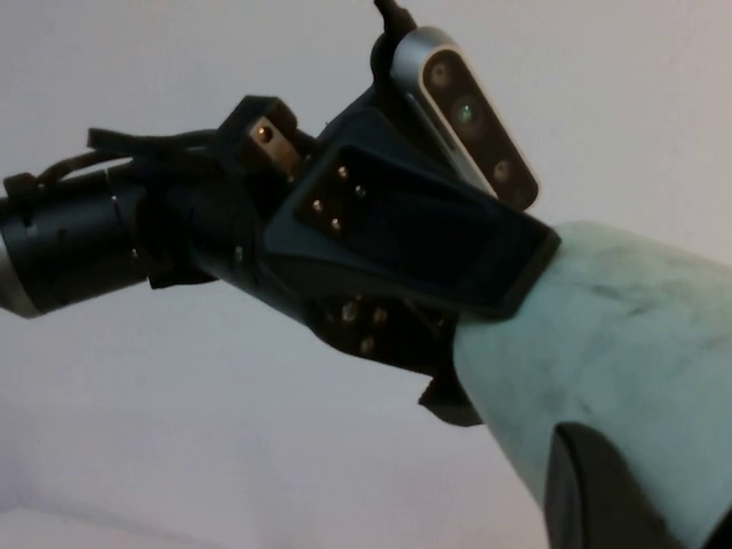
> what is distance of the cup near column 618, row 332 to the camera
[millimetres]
I'd estimate 131 millimeters.
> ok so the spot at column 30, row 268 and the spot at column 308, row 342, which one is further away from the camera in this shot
The spot at column 308, row 342 is the more distant one.
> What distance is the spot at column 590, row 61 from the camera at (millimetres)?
About 713 millimeters.
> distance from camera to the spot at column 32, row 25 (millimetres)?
Close to 773 millimeters.
